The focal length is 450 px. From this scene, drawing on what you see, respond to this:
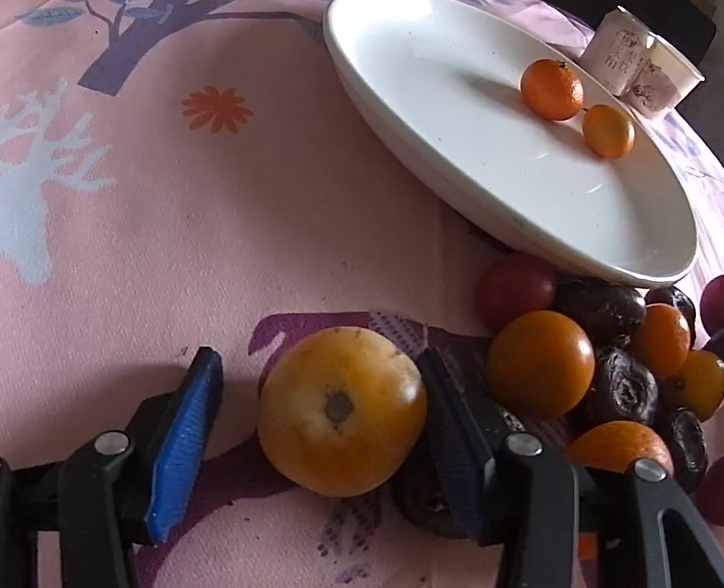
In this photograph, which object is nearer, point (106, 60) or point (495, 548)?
point (495, 548)

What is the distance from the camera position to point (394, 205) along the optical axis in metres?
0.183

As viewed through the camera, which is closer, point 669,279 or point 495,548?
point 495,548

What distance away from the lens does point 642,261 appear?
0.210 meters

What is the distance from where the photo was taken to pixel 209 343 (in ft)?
0.419

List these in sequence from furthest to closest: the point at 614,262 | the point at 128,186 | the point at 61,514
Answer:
1. the point at 614,262
2. the point at 128,186
3. the point at 61,514

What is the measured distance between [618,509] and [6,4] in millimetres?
363

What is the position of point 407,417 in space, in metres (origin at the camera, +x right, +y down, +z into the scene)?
(0.011, 0.029, 0.103)

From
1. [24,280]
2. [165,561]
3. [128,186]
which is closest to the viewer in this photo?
[165,561]

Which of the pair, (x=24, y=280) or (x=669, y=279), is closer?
(x=24, y=280)

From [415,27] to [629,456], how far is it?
0.932 feet

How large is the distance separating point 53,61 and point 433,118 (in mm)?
202

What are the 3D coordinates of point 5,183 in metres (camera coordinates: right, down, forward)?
(-0.132, -0.038, 0.123)

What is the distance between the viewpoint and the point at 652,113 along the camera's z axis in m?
0.394

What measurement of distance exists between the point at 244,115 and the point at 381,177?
0.068 meters

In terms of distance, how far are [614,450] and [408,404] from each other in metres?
0.071

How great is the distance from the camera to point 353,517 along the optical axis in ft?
0.379

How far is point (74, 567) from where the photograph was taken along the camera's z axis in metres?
0.045

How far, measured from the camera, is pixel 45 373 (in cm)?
10.3

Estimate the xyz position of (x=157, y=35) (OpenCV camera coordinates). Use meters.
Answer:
(-0.112, -0.143, 0.197)

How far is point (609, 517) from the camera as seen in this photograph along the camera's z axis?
0.071 m

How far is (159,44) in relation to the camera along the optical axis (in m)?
0.193

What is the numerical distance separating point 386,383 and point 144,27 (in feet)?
0.770
